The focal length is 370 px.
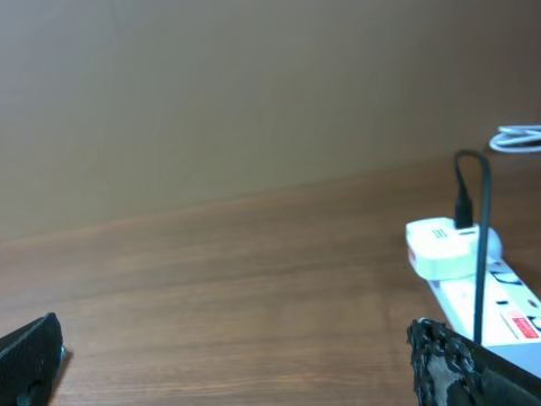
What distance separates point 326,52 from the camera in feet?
1.77

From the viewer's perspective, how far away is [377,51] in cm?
53.9

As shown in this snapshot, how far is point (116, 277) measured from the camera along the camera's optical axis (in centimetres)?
48.1

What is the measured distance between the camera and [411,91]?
1.854 feet

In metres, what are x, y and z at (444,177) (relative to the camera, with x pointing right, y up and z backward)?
(0.251, 0.037, -0.552)

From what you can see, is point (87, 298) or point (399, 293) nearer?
point (399, 293)

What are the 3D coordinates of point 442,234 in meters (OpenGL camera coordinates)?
(0.149, -0.027, -0.333)

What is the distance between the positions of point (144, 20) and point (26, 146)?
30.5cm

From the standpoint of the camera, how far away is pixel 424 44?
536 mm

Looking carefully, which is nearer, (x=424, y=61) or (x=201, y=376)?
(x=201, y=376)

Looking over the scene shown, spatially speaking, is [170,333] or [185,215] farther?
[185,215]

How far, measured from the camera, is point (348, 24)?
52.3cm

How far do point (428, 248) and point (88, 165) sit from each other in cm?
54.7

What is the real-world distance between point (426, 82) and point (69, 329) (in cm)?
58.6

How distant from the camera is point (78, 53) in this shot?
53.3 cm

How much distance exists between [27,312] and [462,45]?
0.70 metres

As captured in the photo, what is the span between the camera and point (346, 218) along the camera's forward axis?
19.87 inches

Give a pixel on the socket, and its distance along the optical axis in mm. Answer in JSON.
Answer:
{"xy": [495, 296], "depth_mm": 303}
